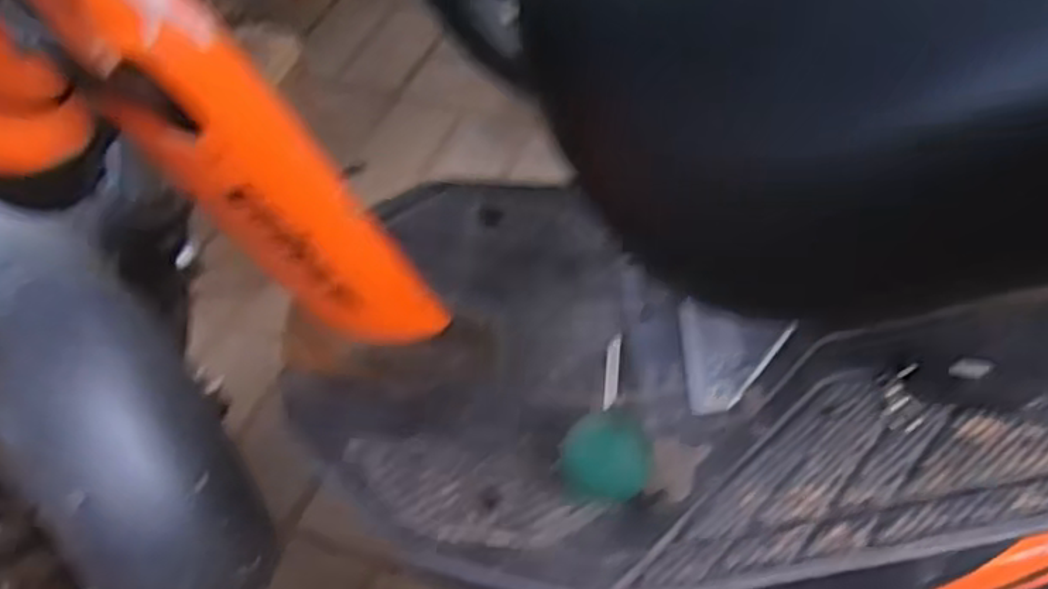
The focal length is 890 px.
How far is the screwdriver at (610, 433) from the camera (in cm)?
49.1
